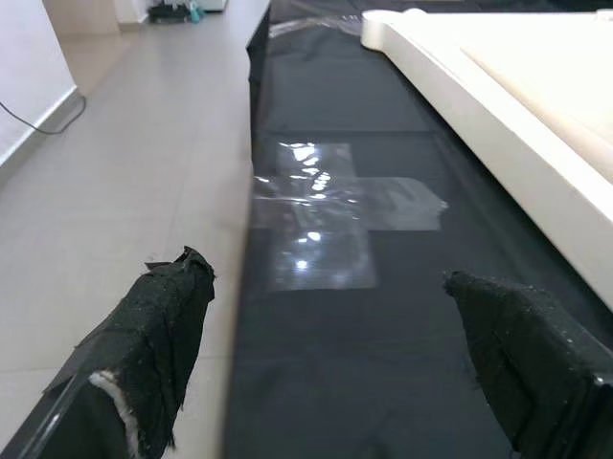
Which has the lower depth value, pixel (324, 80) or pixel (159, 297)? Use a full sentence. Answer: Checking pixel (324, 80) against pixel (159, 297), the one with less depth is pixel (159, 297).
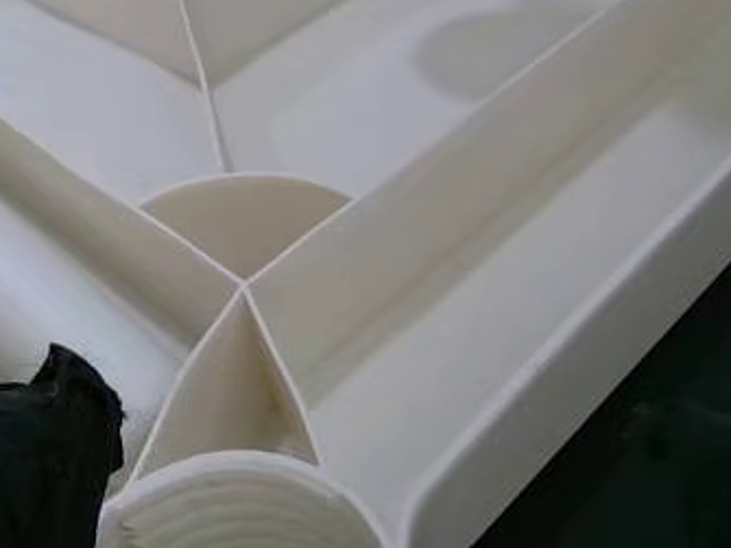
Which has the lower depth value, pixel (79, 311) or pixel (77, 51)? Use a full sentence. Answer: Checking pixel (79, 311) against pixel (77, 51), the one with less depth is pixel (79, 311).
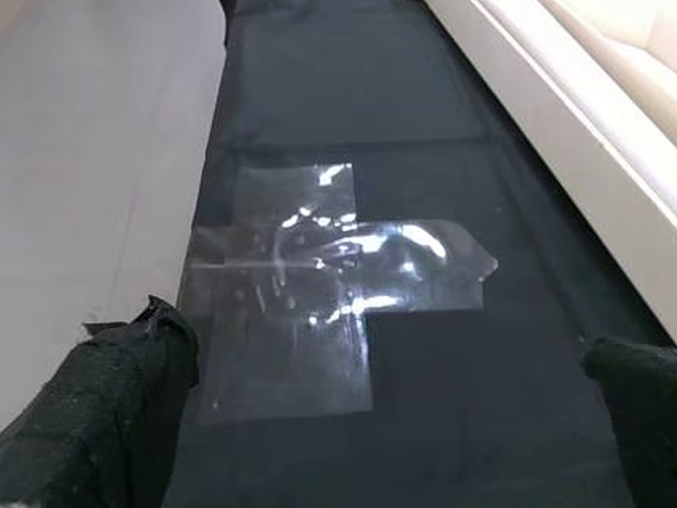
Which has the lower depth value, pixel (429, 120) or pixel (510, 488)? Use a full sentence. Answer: Checking pixel (429, 120) against pixel (510, 488), the one with less depth is pixel (510, 488).
